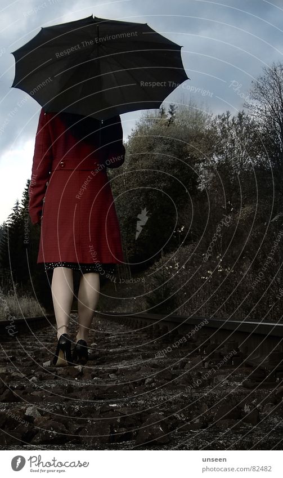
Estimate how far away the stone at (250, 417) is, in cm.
177.0
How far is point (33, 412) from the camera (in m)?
1.985
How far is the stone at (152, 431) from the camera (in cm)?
159.3
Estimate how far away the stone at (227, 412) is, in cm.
185.1
